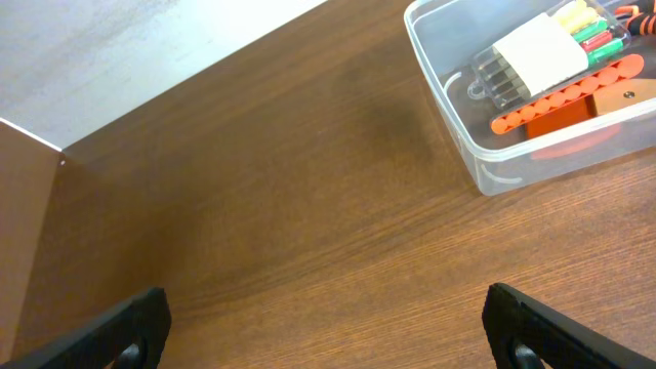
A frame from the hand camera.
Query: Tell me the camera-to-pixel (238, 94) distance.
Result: About 0.517 m.
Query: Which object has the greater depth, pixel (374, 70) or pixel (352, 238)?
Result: Pixel (374, 70).
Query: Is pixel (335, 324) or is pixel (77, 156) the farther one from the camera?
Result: Pixel (77, 156).
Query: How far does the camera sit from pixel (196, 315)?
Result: About 0.377 m.
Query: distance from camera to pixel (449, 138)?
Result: About 0.351 m.
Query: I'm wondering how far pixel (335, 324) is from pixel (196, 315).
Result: About 0.170 m.
